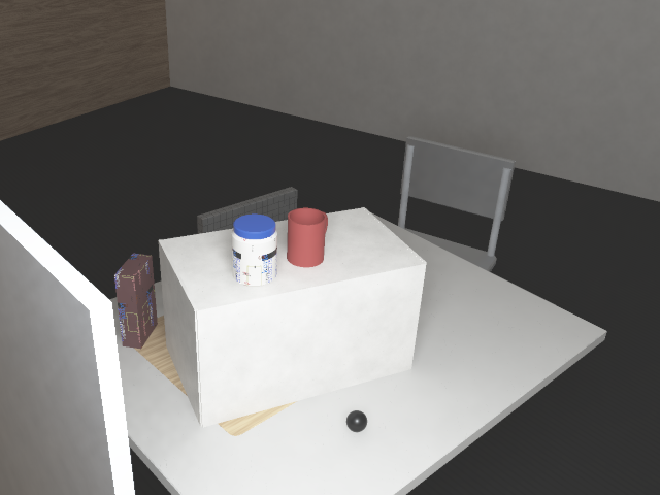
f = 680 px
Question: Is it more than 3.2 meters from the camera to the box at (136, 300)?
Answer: No

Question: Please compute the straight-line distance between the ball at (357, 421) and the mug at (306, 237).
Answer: roughly 0.35 meters

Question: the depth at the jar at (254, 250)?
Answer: About 1.17 meters from the camera.

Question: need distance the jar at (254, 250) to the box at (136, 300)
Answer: Best guess: 0.36 meters.

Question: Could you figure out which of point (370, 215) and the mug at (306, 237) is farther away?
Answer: I'd go with point (370, 215).

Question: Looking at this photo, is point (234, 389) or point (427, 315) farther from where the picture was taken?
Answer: That would be point (427, 315).

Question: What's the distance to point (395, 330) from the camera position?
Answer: 1.37 meters or so.

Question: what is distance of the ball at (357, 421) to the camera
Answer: I'd estimate 1.25 meters.

